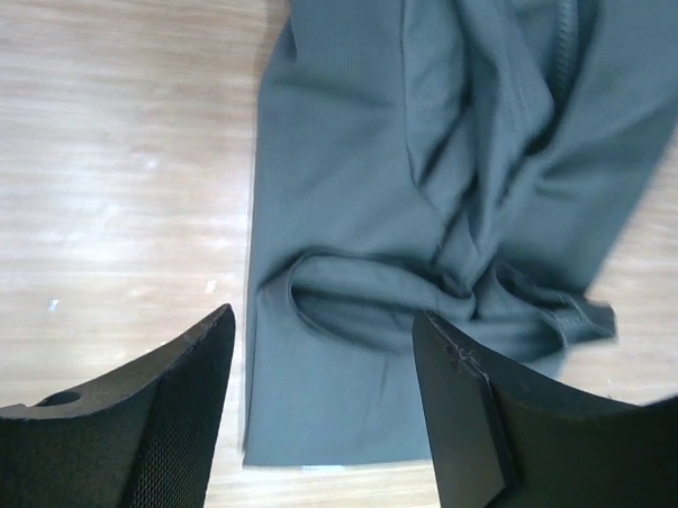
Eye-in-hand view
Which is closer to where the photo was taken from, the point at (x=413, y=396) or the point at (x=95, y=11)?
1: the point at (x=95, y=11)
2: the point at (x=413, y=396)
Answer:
1
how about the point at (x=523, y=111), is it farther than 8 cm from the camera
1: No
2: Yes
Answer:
2
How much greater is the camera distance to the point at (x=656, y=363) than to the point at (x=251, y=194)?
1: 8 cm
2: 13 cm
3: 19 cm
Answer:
2
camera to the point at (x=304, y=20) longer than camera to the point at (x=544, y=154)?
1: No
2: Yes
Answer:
1
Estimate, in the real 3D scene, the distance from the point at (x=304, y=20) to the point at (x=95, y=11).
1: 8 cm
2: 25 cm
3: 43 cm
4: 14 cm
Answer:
1
